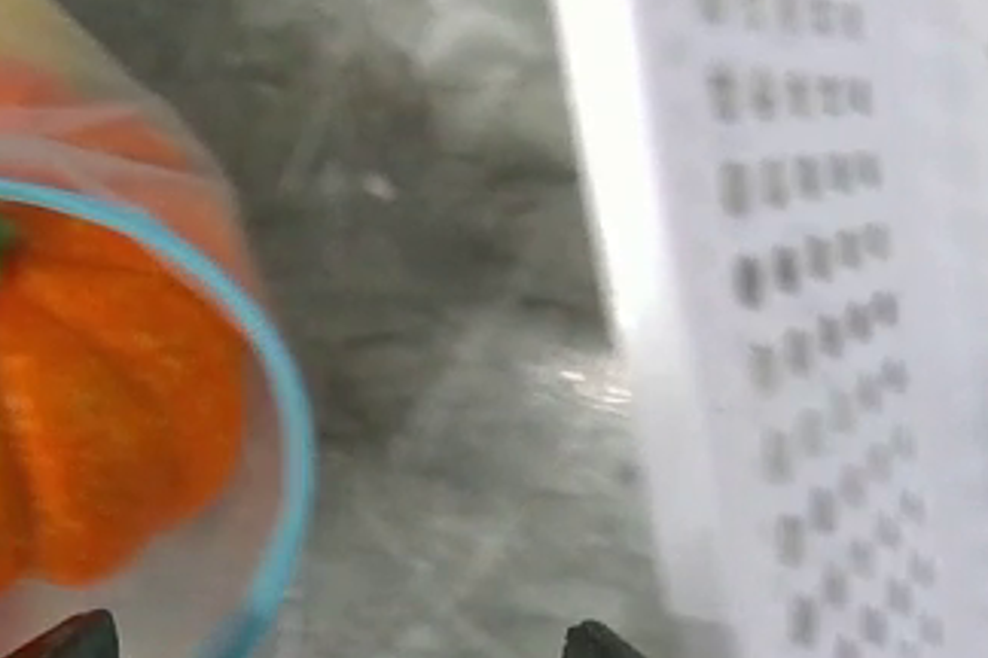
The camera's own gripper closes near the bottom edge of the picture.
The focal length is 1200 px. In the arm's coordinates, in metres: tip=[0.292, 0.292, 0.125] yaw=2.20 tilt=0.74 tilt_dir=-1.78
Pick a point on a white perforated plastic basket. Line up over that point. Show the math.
White perforated plastic basket: at (949, 62)
Going straight down, the gripper lands at: (638, 432)
Offset right in the image ≈ 0.047 m
Offset up in the image ≈ 0.068 m
Image right, in the arm's axes = (cos(yaw), sin(yaw)) = (cos(2.20), sin(2.20)) = (-0.589, 0.808)
Image up, in the arm's axes = (-sin(yaw), cos(yaw)) = (-0.808, -0.589)
Move = offset right × image right + offset up × image up = 0.047 × (-0.589, 0.808) + 0.068 × (-0.808, -0.589) = (-0.083, -0.002) m
New position = tip + move = (0.292, 0.292) + (-0.083, -0.002) = (0.209, 0.290) m
Length of the move = √((-0.083)² + (-0.002)²) = 0.083 m
Lined up before moving (within 0.02 m)? 0.083 ≥ 0.02, so no
